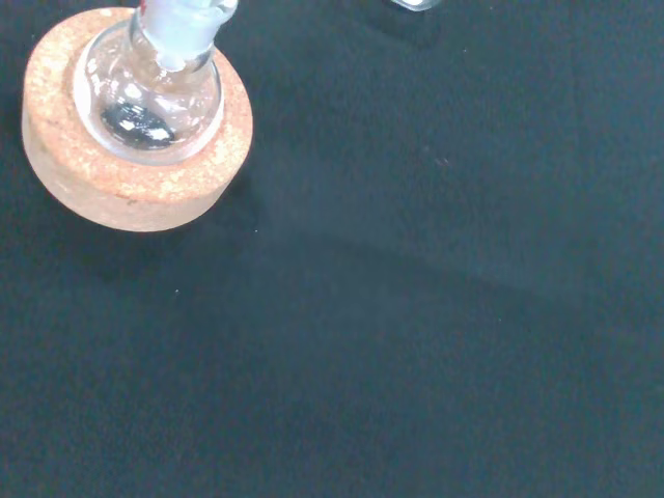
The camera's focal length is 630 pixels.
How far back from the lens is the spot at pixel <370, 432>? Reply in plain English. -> Approximately 255 mm.
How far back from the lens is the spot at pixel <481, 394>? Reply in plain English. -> Approximately 286 mm.
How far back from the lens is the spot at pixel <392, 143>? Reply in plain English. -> Approximately 312 mm.
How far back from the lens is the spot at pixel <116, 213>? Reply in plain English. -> Approximately 221 mm.
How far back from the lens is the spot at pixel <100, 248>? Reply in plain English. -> Approximately 230 mm.
